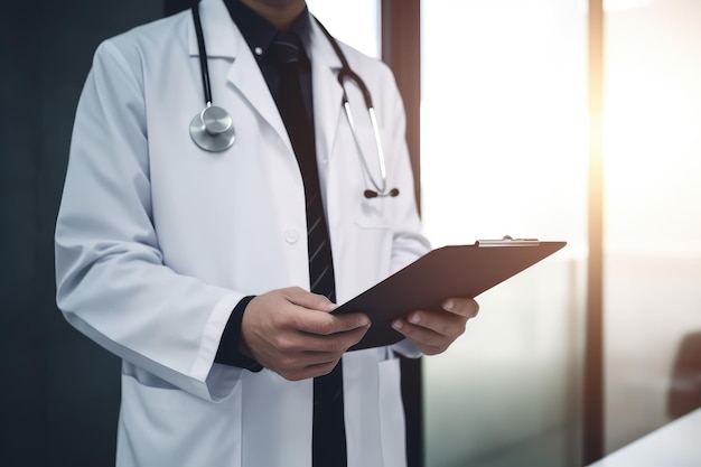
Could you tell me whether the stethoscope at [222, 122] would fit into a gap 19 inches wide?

yep

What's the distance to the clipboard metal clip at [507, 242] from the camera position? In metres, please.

around 0.833 metres

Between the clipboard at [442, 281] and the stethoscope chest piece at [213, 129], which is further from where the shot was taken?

the stethoscope chest piece

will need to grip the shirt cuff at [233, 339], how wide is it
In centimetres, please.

around 8.4 centimetres

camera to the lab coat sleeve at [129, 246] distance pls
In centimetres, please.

around 97.9 centimetres

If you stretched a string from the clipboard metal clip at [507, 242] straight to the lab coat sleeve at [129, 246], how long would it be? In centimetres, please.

around 48.2 centimetres

